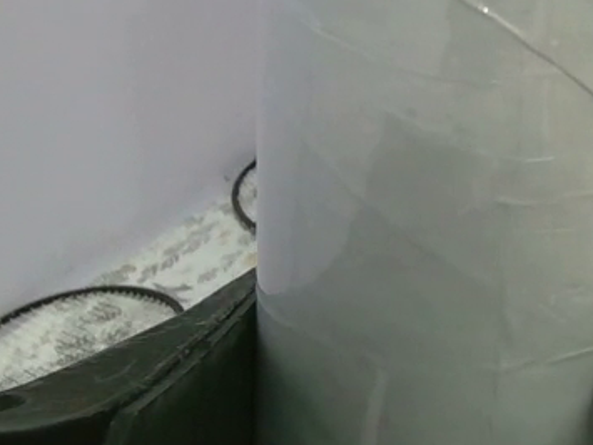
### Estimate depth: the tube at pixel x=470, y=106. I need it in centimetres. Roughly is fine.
It's about 8 cm away.

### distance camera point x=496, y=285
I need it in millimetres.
The camera is 86 mm from point x=496, y=285.

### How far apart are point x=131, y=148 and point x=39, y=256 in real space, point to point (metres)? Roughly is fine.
My estimate is 0.13 m.

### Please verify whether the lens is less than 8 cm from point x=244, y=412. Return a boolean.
False

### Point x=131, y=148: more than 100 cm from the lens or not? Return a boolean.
False

